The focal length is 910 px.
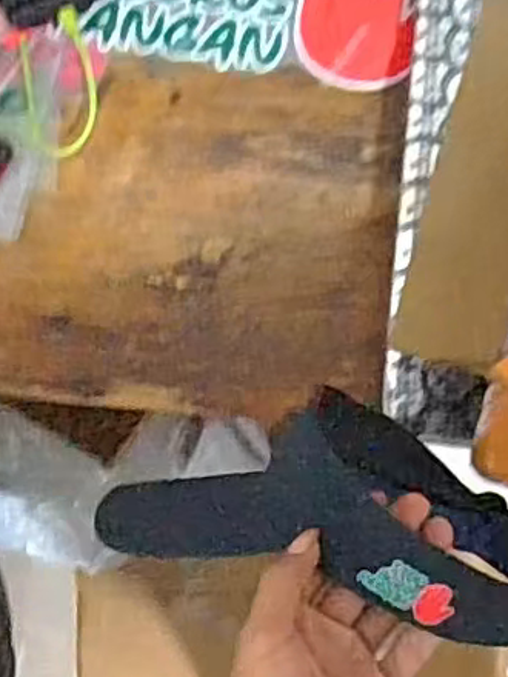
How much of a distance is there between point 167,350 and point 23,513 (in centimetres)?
67.6

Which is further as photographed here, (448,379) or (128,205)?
(128,205)

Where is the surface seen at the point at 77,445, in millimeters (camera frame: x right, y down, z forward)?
(-219, 133, 1106)

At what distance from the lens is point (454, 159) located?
646 mm

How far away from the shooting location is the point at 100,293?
65.5 centimetres

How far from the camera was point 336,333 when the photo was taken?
0.67 metres

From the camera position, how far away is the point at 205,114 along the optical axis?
0.70 meters

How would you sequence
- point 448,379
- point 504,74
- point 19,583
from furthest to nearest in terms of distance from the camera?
point 19,583 > point 504,74 > point 448,379

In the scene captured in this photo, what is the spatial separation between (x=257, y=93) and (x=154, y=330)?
0.20 meters

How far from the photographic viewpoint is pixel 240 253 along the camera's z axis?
674mm

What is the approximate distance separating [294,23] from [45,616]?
0.90m

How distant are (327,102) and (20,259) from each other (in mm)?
256

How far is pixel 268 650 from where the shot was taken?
0.37m

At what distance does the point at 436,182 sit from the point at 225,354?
7.28 inches

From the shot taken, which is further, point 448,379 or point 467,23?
point 467,23

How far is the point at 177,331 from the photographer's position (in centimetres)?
64.3

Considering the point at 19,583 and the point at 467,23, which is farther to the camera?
the point at 19,583

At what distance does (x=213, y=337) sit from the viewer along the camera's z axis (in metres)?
0.65

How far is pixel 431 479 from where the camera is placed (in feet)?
1.75

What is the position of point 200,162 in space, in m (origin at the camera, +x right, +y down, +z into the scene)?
(-0.040, -0.129, 0.689)

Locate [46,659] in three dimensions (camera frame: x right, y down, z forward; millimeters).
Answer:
(-301, 466, 1263)

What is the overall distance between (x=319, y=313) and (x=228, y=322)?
0.07 meters

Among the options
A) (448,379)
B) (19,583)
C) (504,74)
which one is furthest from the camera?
(19,583)
